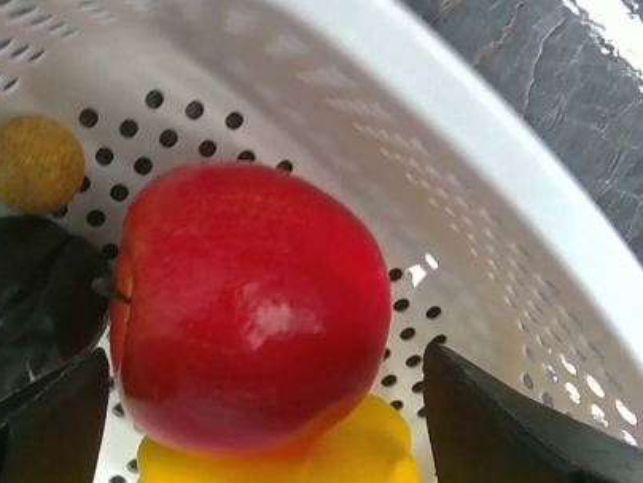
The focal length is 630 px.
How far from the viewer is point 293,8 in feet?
0.337

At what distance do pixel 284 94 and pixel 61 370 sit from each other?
103mm

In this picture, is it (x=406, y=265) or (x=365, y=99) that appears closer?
(x=365, y=99)

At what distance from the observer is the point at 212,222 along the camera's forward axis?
139 millimetres

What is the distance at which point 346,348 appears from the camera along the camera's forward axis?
0.477 ft

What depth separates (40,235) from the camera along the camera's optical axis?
0.170 meters

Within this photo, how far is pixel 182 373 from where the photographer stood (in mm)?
135

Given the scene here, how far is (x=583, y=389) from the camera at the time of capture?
0.606 ft

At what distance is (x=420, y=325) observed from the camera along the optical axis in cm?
22.5

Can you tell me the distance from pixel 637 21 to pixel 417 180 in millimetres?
84

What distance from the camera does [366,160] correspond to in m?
0.195

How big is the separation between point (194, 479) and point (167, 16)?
129mm

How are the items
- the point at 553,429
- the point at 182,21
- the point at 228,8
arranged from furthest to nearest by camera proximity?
the point at 182,21 > the point at 228,8 > the point at 553,429

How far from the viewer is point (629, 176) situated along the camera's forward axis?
216 millimetres

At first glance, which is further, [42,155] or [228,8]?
[42,155]

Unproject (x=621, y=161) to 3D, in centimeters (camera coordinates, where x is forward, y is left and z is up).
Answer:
(21.4, -9.8, 2.6)

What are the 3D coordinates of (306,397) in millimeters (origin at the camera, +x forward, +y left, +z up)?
(144, 4, -36)

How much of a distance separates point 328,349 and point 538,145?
62 mm

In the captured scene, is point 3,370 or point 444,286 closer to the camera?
point 3,370

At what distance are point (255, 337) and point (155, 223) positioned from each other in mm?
36

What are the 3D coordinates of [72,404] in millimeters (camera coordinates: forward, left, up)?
(115, 48, -31)

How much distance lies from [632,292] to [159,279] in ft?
0.323

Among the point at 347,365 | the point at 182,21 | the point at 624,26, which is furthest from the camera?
the point at 624,26
